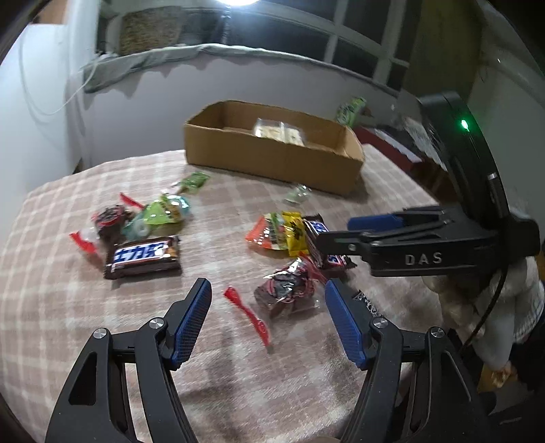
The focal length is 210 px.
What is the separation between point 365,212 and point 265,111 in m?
0.266

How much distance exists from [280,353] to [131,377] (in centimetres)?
11.5

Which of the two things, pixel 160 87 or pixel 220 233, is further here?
pixel 160 87

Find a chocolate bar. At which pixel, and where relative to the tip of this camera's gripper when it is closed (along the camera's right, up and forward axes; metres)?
[143,256], offset (-0.106, 0.010, 0.024)

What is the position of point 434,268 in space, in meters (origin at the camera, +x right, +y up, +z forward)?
(0.089, -0.022, 0.085)

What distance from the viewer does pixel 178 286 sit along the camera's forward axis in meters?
0.161

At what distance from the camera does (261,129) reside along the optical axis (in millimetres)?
307

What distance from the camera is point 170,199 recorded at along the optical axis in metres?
0.206

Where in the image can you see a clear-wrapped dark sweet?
(290, 290)

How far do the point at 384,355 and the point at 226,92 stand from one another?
0.785 meters

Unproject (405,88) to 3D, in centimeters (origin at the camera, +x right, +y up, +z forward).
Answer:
(77.1, 78.0, 80.2)

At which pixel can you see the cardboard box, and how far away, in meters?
(273, 160), 0.264 meters

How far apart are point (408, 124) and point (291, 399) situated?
4.634 ft

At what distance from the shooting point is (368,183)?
0.336 meters

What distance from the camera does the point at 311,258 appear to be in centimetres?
19.0

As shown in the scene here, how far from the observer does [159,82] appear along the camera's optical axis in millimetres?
489

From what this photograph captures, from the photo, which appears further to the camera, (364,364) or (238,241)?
(238,241)

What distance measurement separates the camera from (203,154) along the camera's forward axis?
10.71 inches

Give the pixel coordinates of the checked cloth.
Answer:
[51, 307]

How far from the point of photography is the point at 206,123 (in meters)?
0.323

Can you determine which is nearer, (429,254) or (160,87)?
(429,254)
